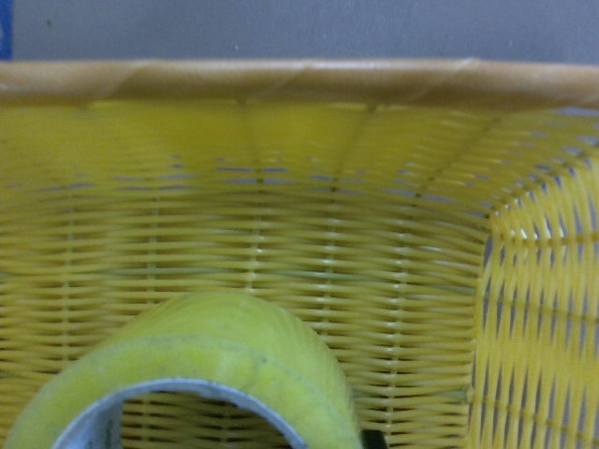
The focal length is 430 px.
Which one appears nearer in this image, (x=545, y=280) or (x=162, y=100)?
(x=162, y=100)

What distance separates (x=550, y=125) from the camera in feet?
0.432

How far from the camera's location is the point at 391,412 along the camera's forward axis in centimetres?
18.0

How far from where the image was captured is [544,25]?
0.184 m

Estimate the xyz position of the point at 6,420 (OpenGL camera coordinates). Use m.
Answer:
(-0.122, -0.082, -0.177)

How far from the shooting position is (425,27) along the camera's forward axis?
0.606 ft

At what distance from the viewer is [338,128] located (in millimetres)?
138

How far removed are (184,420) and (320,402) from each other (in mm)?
93

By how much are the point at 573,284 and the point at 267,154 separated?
0.116 metres

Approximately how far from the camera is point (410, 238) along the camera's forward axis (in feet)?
0.581

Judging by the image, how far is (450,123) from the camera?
133 millimetres

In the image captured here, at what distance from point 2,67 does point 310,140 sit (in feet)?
0.298

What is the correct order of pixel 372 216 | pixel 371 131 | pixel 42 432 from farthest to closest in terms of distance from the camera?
pixel 372 216, pixel 371 131, pixel 42 432

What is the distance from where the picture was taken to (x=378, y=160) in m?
0.157

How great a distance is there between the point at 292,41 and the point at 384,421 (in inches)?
6.52

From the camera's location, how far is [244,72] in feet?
0.387

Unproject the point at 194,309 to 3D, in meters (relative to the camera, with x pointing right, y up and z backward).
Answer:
(-0.032, -0.026, -0.132)

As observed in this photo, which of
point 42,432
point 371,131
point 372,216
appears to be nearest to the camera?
point 42,432

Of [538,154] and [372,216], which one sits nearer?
[538,154]

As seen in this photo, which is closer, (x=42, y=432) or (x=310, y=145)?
(x=42, y=432)

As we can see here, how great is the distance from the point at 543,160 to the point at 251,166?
10.3 centimetres

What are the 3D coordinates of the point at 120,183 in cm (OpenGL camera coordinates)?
(-7.2, 1.6, -17.3)

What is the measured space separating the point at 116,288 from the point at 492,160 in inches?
6.05
